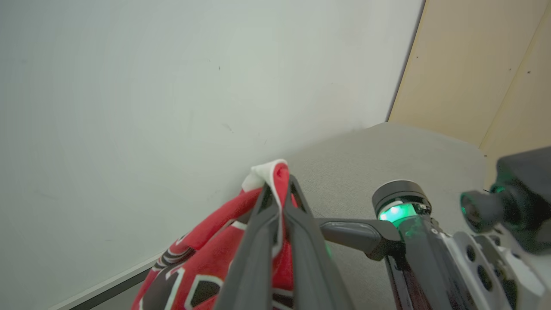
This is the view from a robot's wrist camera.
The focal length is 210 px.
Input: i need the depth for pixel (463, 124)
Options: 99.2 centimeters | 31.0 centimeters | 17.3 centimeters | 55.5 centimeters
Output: 99.2 centimeters
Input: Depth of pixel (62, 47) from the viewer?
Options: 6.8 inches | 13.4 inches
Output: 13.4 inches
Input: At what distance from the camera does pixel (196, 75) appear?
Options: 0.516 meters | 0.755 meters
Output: 0.516 meters
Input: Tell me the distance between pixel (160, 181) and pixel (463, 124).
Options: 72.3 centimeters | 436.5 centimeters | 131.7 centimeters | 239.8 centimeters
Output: 131.7 centimeters
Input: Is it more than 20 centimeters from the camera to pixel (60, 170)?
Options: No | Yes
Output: Yes
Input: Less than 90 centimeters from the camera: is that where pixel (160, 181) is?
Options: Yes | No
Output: Yes
